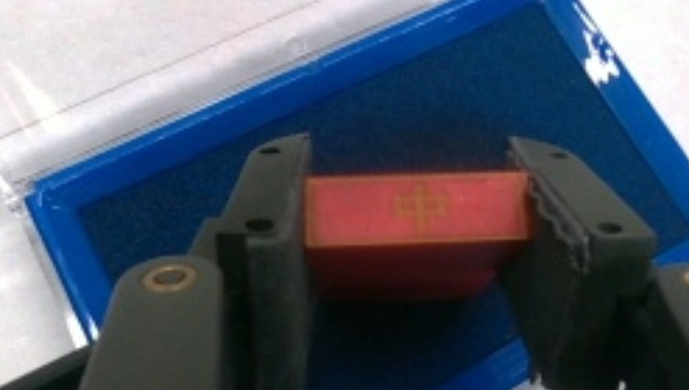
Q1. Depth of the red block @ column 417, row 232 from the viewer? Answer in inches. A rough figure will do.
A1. In this image, the depth of the red block @ column 417, row 232 is roughly 3 inches.

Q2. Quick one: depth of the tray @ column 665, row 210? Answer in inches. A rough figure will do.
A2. The camera is separated from the tray @ column 665, row 210 by 5 inches.

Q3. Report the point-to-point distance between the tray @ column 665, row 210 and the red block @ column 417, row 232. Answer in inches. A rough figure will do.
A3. A straight line from the tray @ column 665, row 210 to the red block @ column 417, row 232 would be 3 inches long.

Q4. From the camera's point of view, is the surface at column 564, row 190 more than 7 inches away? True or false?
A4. False

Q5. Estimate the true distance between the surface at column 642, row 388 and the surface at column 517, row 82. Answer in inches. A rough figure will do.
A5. Straight-line distance, the surface at column 642, row 388 to the surface at column 517, row 82: 3 inches.

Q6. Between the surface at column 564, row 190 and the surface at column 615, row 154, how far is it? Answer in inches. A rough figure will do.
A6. The segment joining the surface at column 615, row 154 and the surface at column 564, row 190 has a length of 2 inches.

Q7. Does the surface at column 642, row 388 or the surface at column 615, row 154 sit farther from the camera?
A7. Depth comparison of the surface at column 642, row 388 and the surface at column 615, row 154: the farther is the surface at column 615, row 154.

